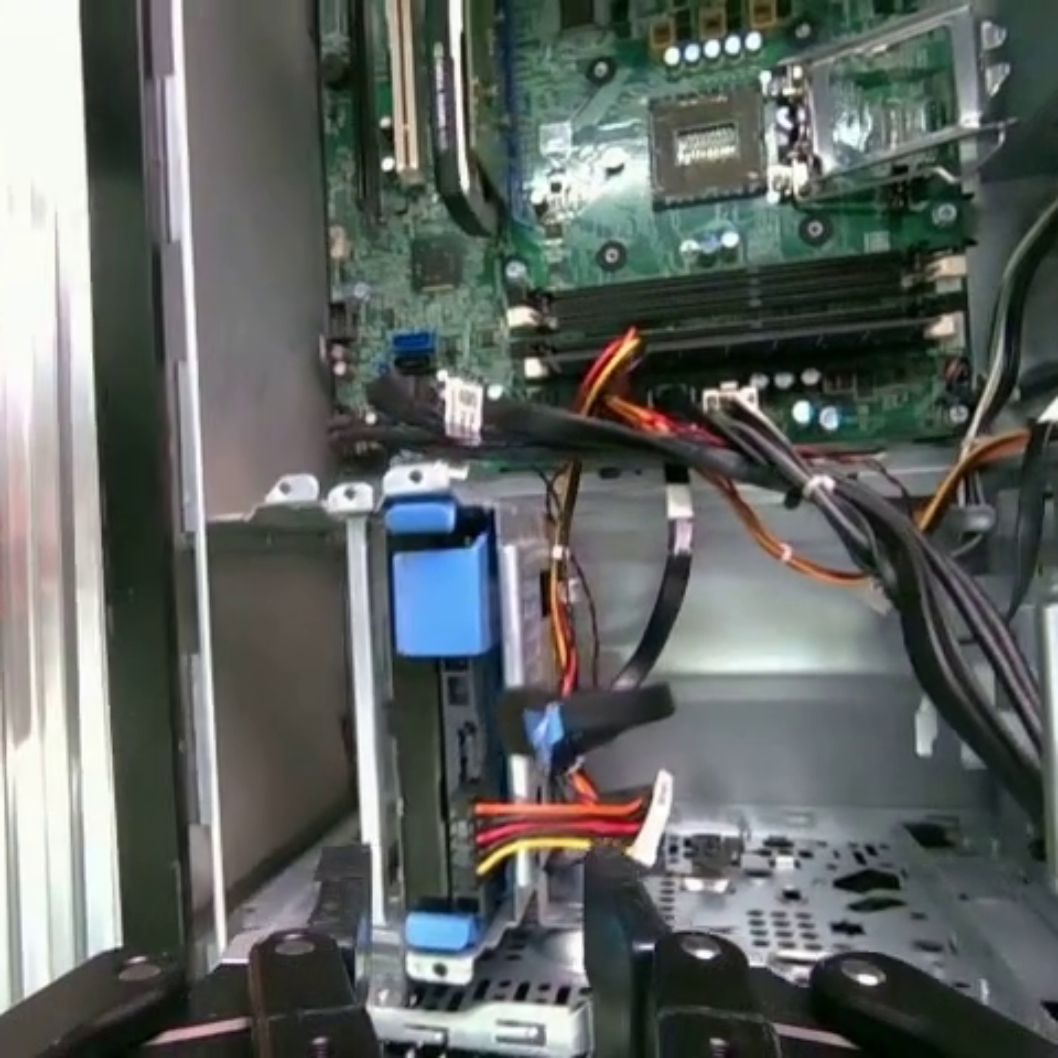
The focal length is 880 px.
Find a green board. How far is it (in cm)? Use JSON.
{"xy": [587, 98], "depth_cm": 34.6}
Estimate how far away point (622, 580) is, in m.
0.36
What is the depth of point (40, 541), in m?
0.44
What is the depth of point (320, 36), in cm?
37.9
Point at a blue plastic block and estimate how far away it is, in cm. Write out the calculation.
Pixel: (430, 931)
Edges: (406, 930), (477, 934)
Apparent span = √((477 - 406)² + (934 - 930)²) = 71 px
Real span ≈ 1.8 cm
Distance from the camera = focal length · real span / apparent span = 880 · 1.8 / 71 = 22.3 cm
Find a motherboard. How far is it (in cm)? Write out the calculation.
Pixel: (563, 175)
Edges: (329, 223), (970, 223)
Apparent span = 970 - 329 = 641 px
Real span ≈ 24.6 cm
Distance from the camera = focal length · real span / apparent span = 880 · 24.6 / 641 = 33.8 cm
